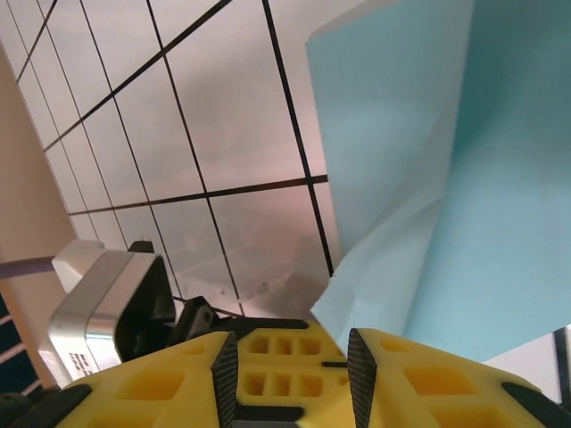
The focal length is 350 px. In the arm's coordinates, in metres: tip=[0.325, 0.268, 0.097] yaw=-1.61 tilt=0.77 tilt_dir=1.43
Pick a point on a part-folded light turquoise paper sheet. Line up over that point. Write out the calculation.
Part-folded light turquoise paper sheet: at (457, 267)
Going straight down, the gripper lands at: (427, 242)
Offset right in the image ~ 0.012 m
Offset up in the image ~ -0.008 m
Image right, in the arm's axes = (cos(yaw), sin(yaw)) = (cos(-1.61), sin(-1.61)) = (-0.039, -0.999)
Image up, in the arm's axes = (-sin(yaw), cos(yaw)) = (0.999, -0.039)
Move = offset right * image right + offset up * image up = 0.012 * (-0.039, -0.999) + (-0.008) * (0.999, -0.039) = (-0.008, -0.012) m
Target = tip + move = (0.325, 0.268) + (-0.008, -0.012) = (0.317, 0.256) m
Length of the move = sqrt((-0.008)**2 + (-0.012)**2) = 0.014 m
Lined up already (within 0.02 m)? 0.014 < 0.02, so yes
